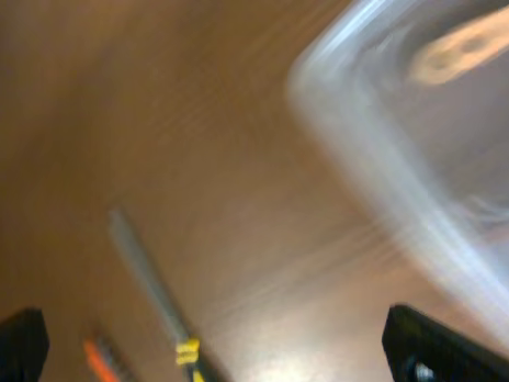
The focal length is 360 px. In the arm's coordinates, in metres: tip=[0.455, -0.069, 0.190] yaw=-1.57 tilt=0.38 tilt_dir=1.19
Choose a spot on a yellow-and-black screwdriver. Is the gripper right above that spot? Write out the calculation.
Yellow-and-black screwdriver: at (201, 374)
Spot straight below the gripper: (309, 167)
Gap right in the image ≈ -0.090 m
Gap up in the image ≈ -0.230 m
Image right, in the arm's axes = (cos(yaw), sin(yaw)) = (cos(-1.57), sin(-1.57)) = (0.001, -1.000)
Image up, in the arm's axes = (-sin(yaw), cos(yaw)) = (1.000, 0.001)
Move = gap right · image right + gap up · image up = -0.090 · (0.001, -1.000) + (-0.230) · (1.000, 0.001) = (-0.230, 0.090) m
New position = tip + move = (0.455, -0.069) + (-0.230, 0.090) = (0.225, 0.021) m
Distance to move = √((-0.230)² + 0.090²) = 0.247 m
Lined up (within 0.02 m)? 0.247 ≥ 0.02, so no
